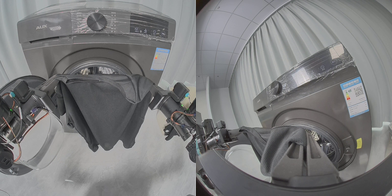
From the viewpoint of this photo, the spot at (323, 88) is 18.9 centimetres away.
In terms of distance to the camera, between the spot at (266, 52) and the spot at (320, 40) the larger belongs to the spot at (266, 52).
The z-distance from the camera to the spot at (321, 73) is 17.7 centimetres.
